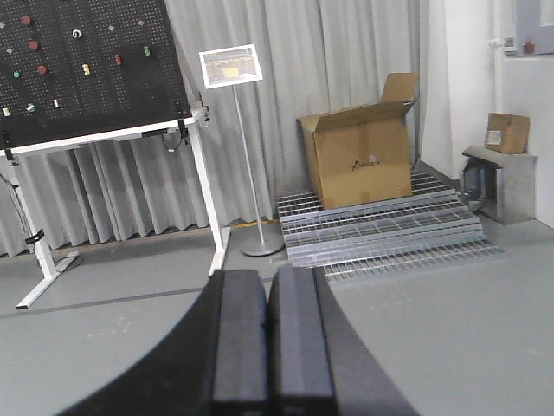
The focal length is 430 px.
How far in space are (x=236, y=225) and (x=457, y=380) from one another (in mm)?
1814

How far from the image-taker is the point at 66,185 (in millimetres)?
2881

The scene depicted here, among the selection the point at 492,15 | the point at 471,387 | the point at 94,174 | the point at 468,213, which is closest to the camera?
the point at 471,387

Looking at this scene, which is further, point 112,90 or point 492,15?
point 492,15

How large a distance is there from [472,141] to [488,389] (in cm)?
181.8

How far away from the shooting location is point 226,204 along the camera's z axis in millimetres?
2916

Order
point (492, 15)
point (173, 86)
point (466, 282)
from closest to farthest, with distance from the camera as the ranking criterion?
1. point (466, 282)
2. point (173, 86)
3. point (492, 15)

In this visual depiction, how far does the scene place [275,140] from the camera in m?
2.857

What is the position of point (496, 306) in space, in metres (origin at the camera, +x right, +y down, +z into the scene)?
(0.888, 0.454, 1.669)

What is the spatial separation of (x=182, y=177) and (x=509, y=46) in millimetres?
2066

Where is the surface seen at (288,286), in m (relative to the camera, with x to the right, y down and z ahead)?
(0.005, 0.024, 0.104)

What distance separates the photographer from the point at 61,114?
2069 mm

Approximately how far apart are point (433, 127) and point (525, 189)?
2.421ft

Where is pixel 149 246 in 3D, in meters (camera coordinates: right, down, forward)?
(-0.779, 0.379, 2.829)

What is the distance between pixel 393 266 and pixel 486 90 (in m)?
1.343

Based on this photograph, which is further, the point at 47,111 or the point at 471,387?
the point at 47,111

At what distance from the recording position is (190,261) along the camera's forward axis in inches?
98.99

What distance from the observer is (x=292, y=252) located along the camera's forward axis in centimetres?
215.0

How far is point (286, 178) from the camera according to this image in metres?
2.968

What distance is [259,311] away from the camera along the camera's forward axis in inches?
3.83

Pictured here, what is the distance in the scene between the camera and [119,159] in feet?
9.189

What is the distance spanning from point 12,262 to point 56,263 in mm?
437

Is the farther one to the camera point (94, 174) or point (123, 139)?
point (94, 174)
